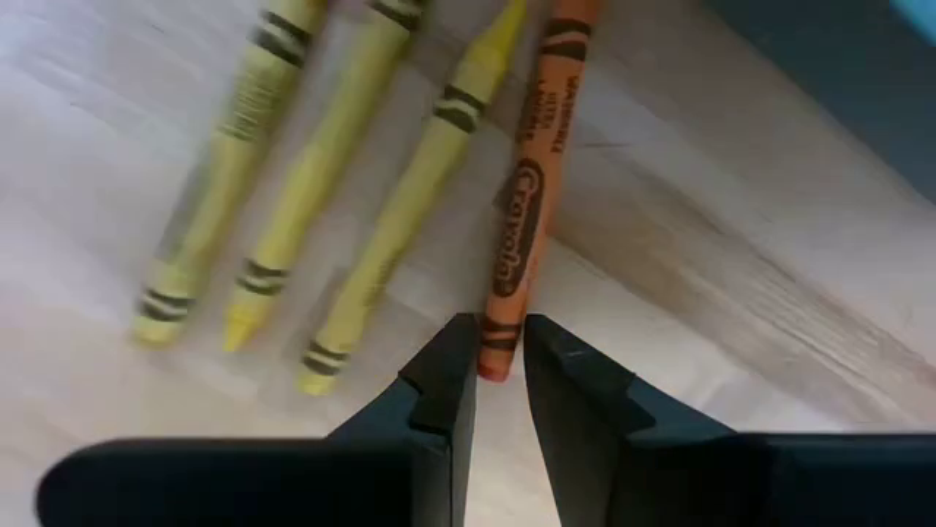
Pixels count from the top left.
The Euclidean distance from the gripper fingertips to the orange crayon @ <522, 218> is 2.9 cm.
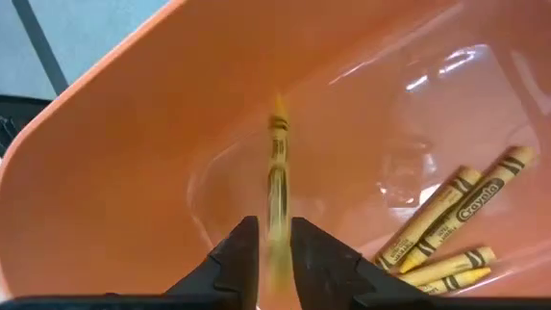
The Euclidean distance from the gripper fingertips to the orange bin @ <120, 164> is 8.2 cm.
